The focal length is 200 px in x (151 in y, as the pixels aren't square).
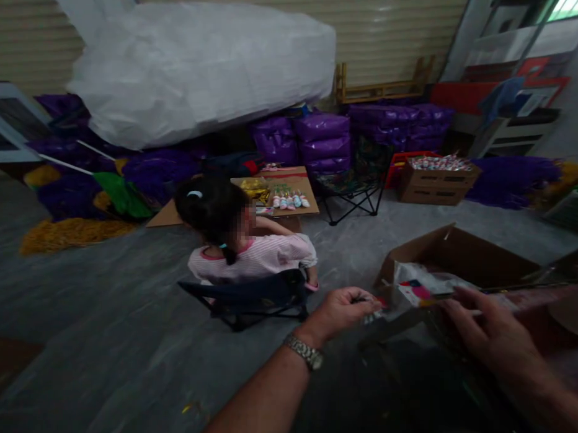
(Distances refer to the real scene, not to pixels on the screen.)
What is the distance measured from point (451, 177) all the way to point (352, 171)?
668 millimetres

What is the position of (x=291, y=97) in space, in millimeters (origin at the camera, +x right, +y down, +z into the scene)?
(26, -1175, 1475)

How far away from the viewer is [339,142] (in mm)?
1372

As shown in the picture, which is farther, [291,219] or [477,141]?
[477,141]

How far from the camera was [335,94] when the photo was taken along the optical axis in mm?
2353

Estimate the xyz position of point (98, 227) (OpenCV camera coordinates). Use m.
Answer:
(-1.364, 0.102, 1.539)

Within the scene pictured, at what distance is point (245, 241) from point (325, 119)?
1.362 meters

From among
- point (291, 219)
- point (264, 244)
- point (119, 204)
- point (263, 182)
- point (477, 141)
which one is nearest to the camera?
point (264, 244)

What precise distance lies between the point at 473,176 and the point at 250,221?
159.8cm

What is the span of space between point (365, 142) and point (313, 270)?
3.538 feet

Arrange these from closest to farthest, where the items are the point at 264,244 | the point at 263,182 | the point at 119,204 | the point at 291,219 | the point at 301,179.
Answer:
the point at 264,244
the point at 291,219
the point at 263,182
the point at 301,179
the point at 119,204

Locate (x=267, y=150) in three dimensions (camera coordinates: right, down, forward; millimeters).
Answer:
(-161, -682, 1560)

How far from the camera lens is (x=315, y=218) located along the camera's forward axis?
1.507 meters

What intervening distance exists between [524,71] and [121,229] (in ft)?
10.474

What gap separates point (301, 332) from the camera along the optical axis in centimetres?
26.8

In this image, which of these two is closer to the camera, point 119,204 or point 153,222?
point 153,222

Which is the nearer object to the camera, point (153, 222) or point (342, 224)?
point (153, 222)

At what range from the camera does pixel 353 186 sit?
1330mm

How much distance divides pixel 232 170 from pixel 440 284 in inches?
40.81

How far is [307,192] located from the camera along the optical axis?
0.955 metres

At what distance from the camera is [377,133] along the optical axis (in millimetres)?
1645

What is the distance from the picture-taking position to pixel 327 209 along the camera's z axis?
1.437 meters

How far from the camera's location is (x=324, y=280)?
1.008 metres
